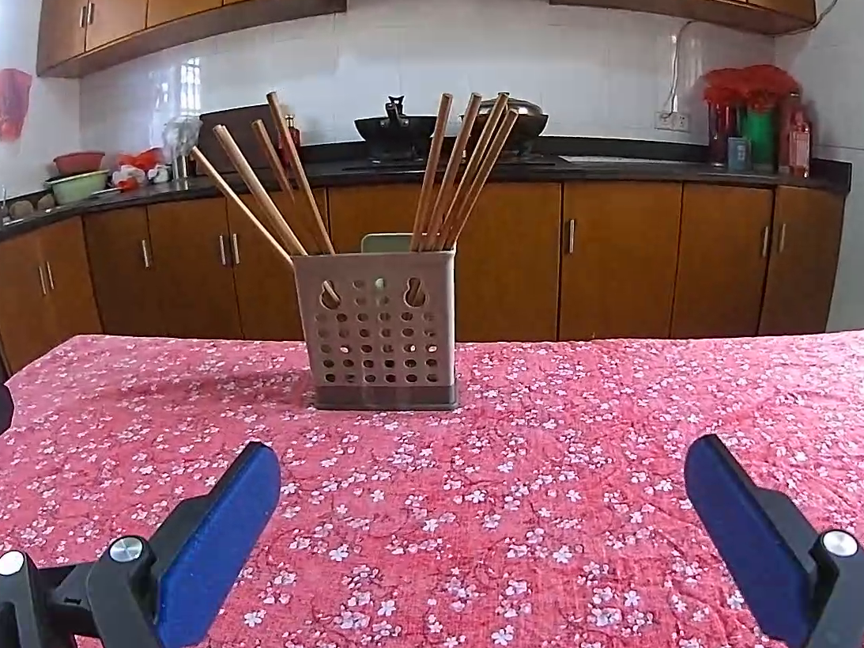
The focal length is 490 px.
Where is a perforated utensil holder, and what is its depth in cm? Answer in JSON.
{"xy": [381, 329], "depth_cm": 40.7}
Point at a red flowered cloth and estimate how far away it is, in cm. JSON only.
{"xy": [482, 608], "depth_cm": 22.9}
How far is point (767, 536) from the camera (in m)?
0.07
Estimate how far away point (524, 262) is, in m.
1.63
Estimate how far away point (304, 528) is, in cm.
28.1
